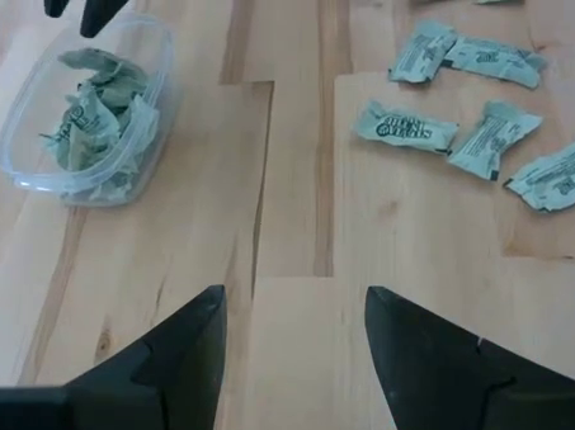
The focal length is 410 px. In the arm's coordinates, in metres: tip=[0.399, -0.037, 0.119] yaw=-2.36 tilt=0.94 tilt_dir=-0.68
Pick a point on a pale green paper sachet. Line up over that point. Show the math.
Pale green paper sachet: pixel (570, 175)
Spot straight below the gripper: (314, 392)
Offset right in the picture ≈ 0.149 m
Offset up in the picture ≈ 0.103 m
Picture right, in the arm's axes = (cos(yaw), sin(yaw)) = (cos(-2.36), sin(-2.36)) = (-0.710, -0.704)
Picture up, in the arm's axes = (-sin(yaw), cos(yaw)) = (0.704, -0.710)
Move = offset right * picture right + offset up * picture up = 0.149 * (-0.710, -0.704) + 0.103 * (0.704, -0.710) = (-0.033, -0.178) m
Goal = tip + move = (0.399, -0.037) + (-0.033, -0.178) = (0.366, -0.215) m
Length of the move = sqrt((-0.033)^2 + (-0.178)^2) = 0.181 m
Lined up before moving (within 0.02 m)? 0.181 >= 0.02, so no
